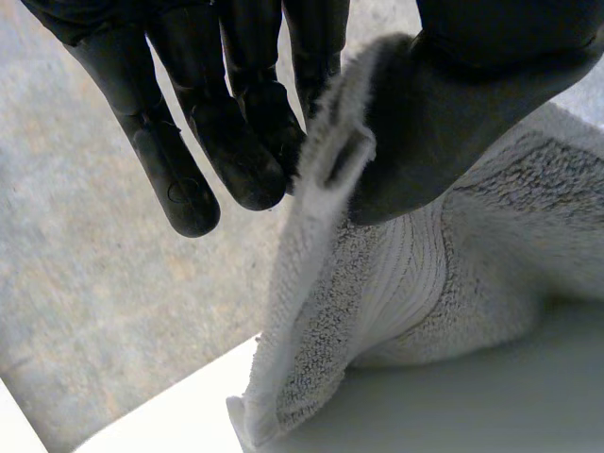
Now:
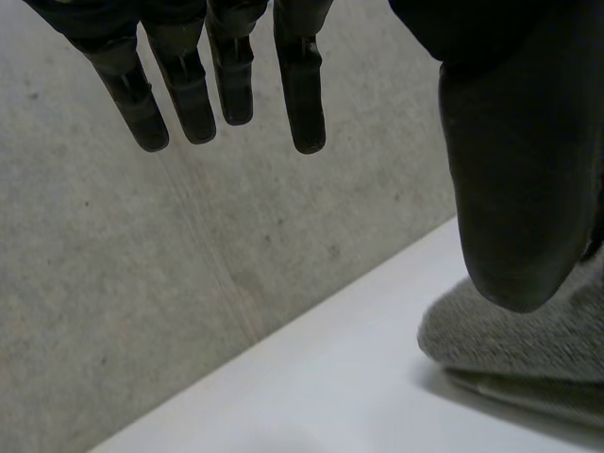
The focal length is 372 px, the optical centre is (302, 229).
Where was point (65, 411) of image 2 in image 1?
[226, 305]
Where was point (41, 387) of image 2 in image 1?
[207, 284]
